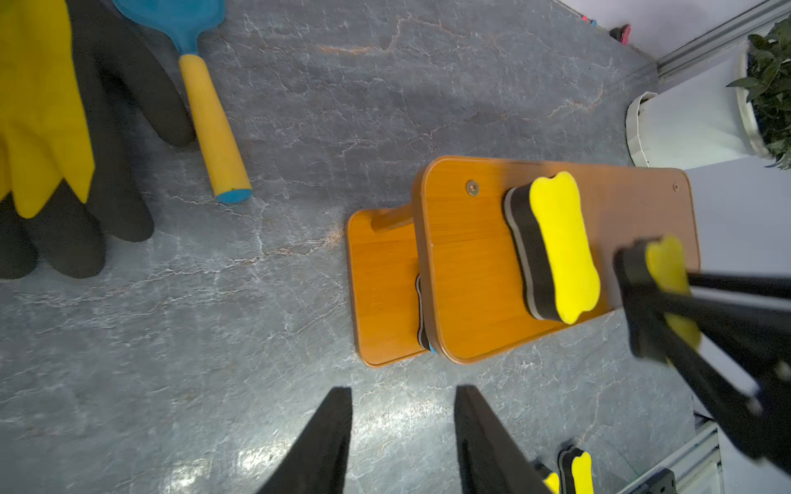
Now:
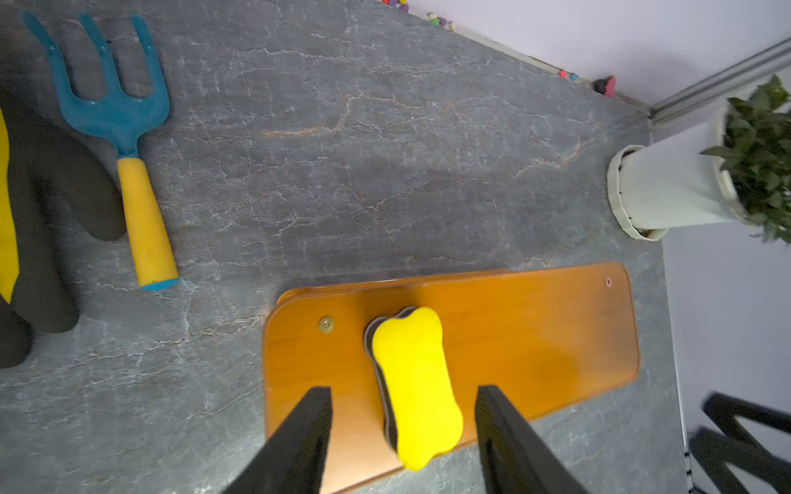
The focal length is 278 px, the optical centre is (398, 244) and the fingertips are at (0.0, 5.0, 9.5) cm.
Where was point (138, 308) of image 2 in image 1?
[210, 224]
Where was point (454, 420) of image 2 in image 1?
[594, 281]
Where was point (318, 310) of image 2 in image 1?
[464, 173]
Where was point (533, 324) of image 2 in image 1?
[626, 215]
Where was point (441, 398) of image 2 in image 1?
[584, 258]
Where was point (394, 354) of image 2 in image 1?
[549, 209]
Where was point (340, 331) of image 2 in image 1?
[483, 197]
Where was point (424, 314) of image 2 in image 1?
[566, 177]
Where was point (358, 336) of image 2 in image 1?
[498, 205]
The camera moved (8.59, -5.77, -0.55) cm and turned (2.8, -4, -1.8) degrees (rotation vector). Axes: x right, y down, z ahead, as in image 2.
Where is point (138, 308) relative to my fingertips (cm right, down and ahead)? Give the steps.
In image 1: (210, 224)
Lens distortion: small
Corrected for the turn = (210, 224) rotated by (-2.8, 4, 1.8) degrees = (238, 233)
Shift in x = 238 - 138 = 100 px
Pixels from centre = 238 - 398 = -160 px
Depth = (focal length × move right - pixels from centre × move ahead) / shift = (278 × 8.59 - (-160) × (-0.55)) / 100 = (2388.02 - 88) / 100 = 2300.02 / 100 = 23.0 cm
Right of the camera ≈ -21.6 cm
Down from the camera ≈ 5.1 cm
From the fingertips = (right, down, depth) - fingertips = (-21.6, 5.1, 23.0) - (0.0, 5.0, 9.5) = (-21.6, 0.1, 13.5) cm
Between the fingers? no
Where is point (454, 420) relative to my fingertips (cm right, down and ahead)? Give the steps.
In image 1: (594, 281)
Lens distortion: small
Corrected for the turn = (594, 281) rotated by (-2.8, 4, 1.8) degrees = (625, 304)
Shift in x = 625 - 454 = 171 px
Pixels from centre = 625 - 398 = 227 px
Depth = (focal length × move right - pixels from centre × move ahead) / shift = (278 × 8.59 - 227 × (-0.55)) / 171 = (2388.02 - (-124.85)) / 171 = 2512.87 / 171 = 14.7 cm
Right of the camera ≈ 3.0 cm
Down from the camera ≈ 8.8 cm
From the fingertips = (right, down, depth) - fingertips = (3.0, 8.8, 14.7) - (0.0, 5.0, 9.5) = (3.0, 3.8, 5.2) cm
Between the fingers? no
